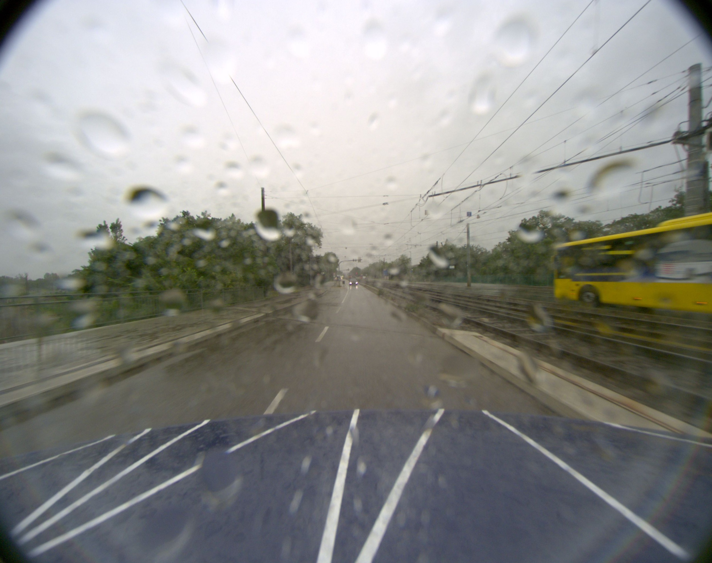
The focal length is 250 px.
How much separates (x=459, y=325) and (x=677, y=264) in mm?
7027

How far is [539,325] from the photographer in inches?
305

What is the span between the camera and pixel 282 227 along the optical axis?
57734 mm

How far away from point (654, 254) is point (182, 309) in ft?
66.0

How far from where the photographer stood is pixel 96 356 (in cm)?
568

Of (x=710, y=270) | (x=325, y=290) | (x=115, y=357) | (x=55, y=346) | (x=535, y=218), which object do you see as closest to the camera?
(x=115, y=357)

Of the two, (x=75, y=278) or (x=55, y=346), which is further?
(x=75, y=278)

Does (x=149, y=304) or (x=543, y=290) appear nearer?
(x=149, y=304)

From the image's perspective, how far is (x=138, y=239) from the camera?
72.5ft

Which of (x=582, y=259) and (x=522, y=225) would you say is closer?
(x=582, y=259)

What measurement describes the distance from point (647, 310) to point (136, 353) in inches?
615

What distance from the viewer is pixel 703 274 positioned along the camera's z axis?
7319 mm

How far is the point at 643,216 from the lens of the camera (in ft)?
164

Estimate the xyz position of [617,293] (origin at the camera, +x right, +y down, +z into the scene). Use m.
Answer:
(10.13, 0.37, 9.74)

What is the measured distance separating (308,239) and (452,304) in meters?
49.5

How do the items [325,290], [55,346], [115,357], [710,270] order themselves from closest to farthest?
[115,357] < [55,346] < [710,270] < [325,290]

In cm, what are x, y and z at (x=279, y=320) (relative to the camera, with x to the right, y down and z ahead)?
(-354, 166, 1137)

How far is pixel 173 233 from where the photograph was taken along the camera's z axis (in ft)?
91.1

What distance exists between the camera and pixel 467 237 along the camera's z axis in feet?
111

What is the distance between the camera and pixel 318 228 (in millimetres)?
65050

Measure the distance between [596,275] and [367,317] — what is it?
987 cm

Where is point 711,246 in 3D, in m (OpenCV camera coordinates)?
(10.14, -1.09, 7.16)

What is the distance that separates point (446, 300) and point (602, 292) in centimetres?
741
